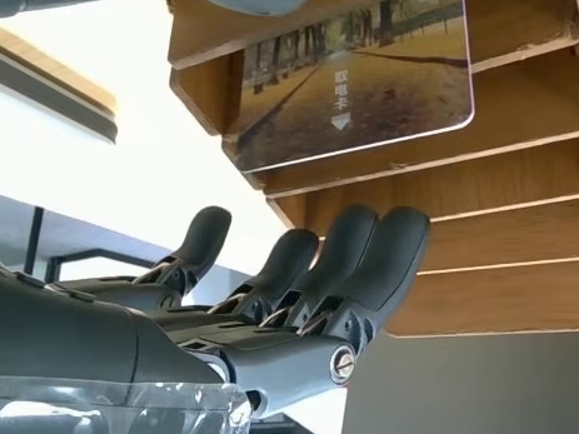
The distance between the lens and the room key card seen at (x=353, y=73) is 0.121 m.
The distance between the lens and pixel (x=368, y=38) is 0.121 m.
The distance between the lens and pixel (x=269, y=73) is 0.134 m.
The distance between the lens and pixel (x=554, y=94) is 0.142 m.
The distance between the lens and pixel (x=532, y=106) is 0.145 m.
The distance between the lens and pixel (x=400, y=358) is 0.348 m.
